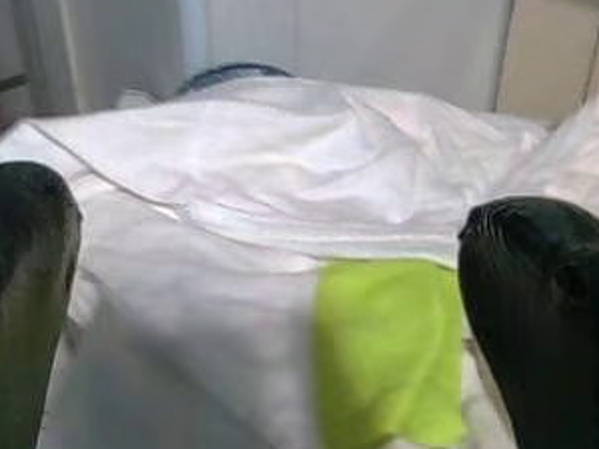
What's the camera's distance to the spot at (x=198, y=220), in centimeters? 28.1 cm from the camera.
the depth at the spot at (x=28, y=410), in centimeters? Estimated at 8.5 cm.
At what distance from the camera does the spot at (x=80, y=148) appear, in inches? About 11.2 in from the camera.
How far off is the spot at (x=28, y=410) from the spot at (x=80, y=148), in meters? Just about 0.210 m.
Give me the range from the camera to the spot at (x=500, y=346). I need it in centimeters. It's about 9.9 cm away.
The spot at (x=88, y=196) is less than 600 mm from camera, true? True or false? True.
